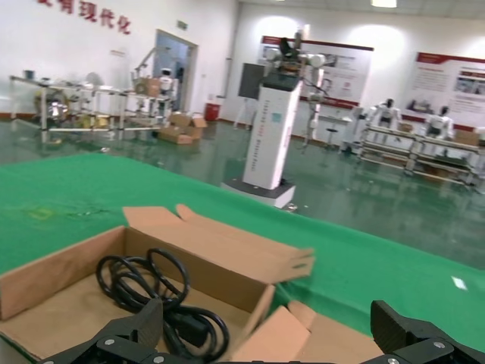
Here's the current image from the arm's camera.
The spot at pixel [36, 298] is 0.017 m above the table.
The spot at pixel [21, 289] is 0.038 m above the table.
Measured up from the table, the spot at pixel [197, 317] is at 0.035 m.
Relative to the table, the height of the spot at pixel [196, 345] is 0.021 m.
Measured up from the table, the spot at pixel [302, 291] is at 0.000 m.
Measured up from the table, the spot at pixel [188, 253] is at 0.048 m.
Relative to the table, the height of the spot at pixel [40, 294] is 0.018 m.
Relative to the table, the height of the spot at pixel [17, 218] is 0.000 m.
